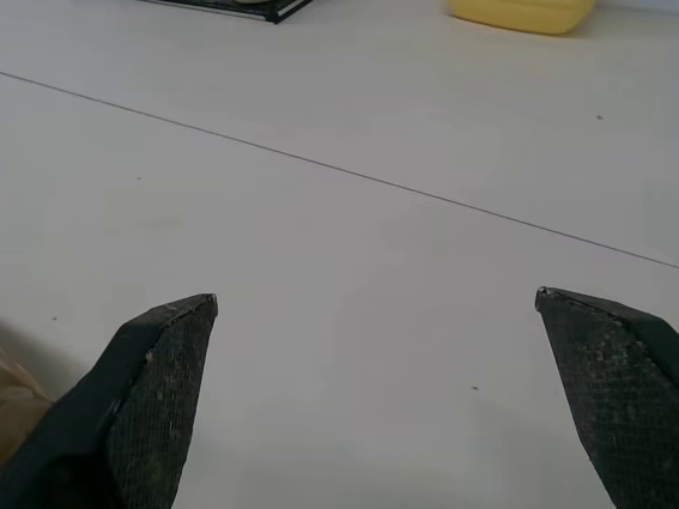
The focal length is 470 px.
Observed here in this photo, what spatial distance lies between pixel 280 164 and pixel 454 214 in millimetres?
112

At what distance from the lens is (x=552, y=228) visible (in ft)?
0.82

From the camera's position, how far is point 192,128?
0.33m

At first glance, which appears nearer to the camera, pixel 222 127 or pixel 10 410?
pixel 10 410

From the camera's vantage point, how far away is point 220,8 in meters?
0.51

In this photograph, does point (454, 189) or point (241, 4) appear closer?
point (454, 189)

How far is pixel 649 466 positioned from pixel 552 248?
0.18m

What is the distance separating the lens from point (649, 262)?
0.752ft

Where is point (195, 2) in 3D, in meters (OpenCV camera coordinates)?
(-0.158, -0.277, 0.519)

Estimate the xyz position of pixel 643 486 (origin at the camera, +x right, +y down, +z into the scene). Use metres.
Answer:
(0.044, 0.034, 0.068)

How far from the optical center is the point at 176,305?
91 mm

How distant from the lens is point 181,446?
0.08m

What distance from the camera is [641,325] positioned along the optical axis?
0.07 meters

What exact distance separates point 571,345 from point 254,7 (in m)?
0.52

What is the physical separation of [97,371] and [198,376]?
2.8 cm

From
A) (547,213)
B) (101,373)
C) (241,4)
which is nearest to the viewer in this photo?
(101,373)

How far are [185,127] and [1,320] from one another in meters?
0.18

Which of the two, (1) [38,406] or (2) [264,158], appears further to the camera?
(2) [264,158]

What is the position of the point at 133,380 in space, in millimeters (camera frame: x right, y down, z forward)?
(-28, 17, 64)

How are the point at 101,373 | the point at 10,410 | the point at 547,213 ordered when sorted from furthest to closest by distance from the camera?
1. the point at 547,213
2. the point at 10,410
3. the point at 101,373

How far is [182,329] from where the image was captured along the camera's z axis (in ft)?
0.27

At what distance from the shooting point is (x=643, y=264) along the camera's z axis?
9.02 inches

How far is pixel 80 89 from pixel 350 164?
247mm
